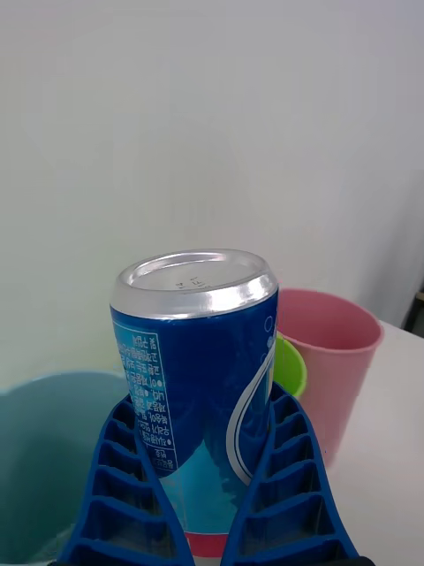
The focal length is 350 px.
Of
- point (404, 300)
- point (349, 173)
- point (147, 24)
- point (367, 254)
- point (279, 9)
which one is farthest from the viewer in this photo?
point (404, 300)

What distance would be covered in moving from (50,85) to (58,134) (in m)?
0.042

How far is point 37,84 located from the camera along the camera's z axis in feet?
1.024

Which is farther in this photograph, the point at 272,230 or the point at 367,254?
the point at 367,254

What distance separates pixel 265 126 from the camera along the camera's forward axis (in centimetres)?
50.2

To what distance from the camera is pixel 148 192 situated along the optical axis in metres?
0.416

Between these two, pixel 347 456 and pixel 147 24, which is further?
pixel 347 456

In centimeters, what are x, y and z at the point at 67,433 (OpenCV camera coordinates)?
(-14.3, 14.9, 34.4)

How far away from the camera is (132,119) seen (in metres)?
0.376

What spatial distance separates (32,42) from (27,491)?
0.408 metres

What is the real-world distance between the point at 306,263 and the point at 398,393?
0.972 feet

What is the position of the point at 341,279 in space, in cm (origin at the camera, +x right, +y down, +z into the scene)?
(30.1, -1.4, 79.9)

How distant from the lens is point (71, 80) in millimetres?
329

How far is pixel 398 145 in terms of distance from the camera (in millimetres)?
777

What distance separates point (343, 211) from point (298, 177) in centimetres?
18.0

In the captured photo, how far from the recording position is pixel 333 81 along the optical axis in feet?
1.861

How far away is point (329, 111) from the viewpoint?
0.585m
